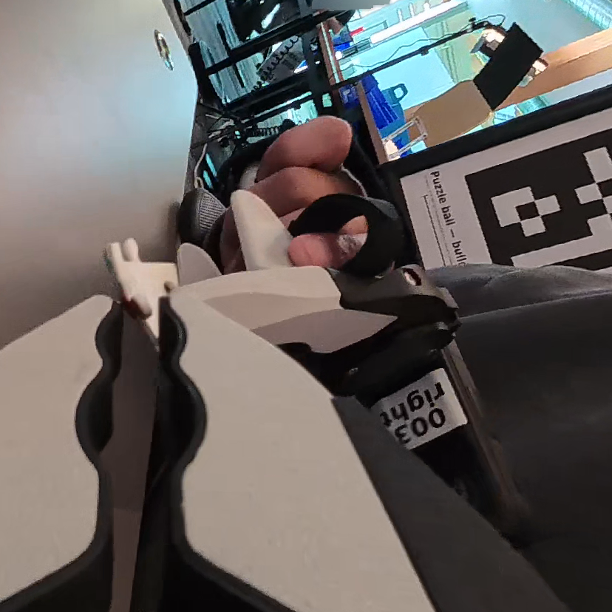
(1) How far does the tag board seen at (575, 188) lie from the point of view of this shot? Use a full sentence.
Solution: In this image, the depth of the tag board seen at (575, 188) is roughly 750 millimetres.
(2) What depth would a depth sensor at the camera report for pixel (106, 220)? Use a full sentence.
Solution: The scene depth at pixel (106, 220) is 309 millimetres.
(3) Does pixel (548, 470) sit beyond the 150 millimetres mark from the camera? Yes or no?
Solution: Yes.
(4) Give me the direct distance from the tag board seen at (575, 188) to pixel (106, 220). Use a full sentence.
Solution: The straight-line distance between the tag board seen at (575, 188) and pixel (106, 220) is 584 millimetres.
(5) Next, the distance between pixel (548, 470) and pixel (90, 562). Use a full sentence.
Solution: The distance separating pixel (548, 470) and pixel (90, 562) is roughly 283 millimetres.
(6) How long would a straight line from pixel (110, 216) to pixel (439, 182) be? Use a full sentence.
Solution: Measured in 3D, the distance from pixel (110, 216) to pixel (439, 182) is 538 millimetres.
